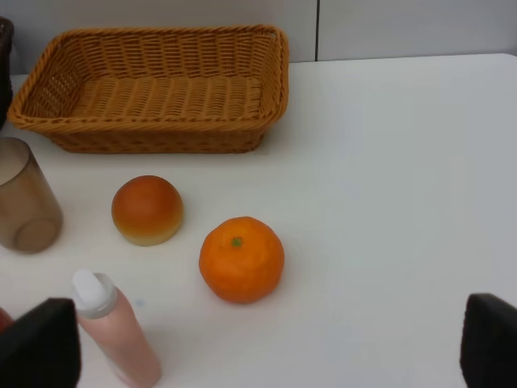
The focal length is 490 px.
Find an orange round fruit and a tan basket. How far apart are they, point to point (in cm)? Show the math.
Orange round fruit: pixel (241, 258), depth ≈ 40.1 cm
Tan basket: pixel (107, 90), depth ≈ 64.1 cm
Gap in the image plane ≈ 26.1 cm
Depth gap = 64.1 - 40.1 = 24.0 cm
Total distance = √(gap in the image plane² + depth gap²) = √(26.1² + 24.0²) = 35.5 cm
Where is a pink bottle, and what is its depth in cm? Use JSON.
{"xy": [107, 317], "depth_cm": 31.9}
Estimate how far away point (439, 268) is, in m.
0.45
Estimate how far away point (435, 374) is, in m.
0.39
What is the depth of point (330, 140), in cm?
57.2
